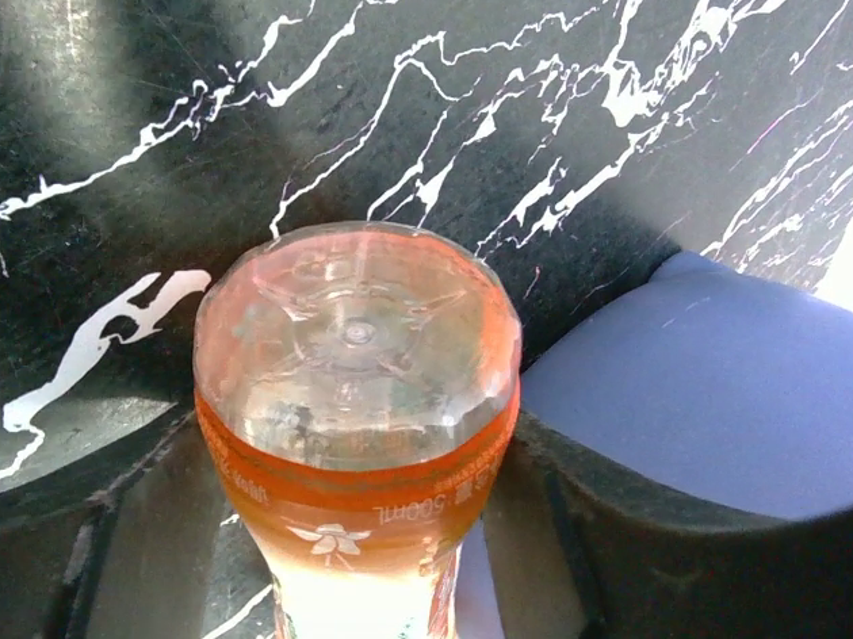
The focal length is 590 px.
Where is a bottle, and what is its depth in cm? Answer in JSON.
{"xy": [360, 331], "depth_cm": 10.5}
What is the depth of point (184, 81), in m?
0.100
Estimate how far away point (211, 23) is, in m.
0.097
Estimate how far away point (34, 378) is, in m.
0.118
